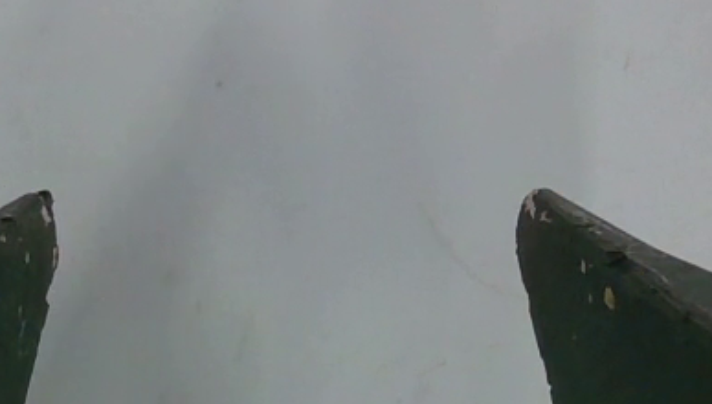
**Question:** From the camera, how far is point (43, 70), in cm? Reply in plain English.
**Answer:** Point (43, 70) appears at a camera distance of 31.0 centimetres.

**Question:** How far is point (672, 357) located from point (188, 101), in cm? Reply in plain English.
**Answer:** distance from point (672, 357) to point (188, 101) is roughly 24.0 centimetres

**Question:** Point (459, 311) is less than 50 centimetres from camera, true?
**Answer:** Yep

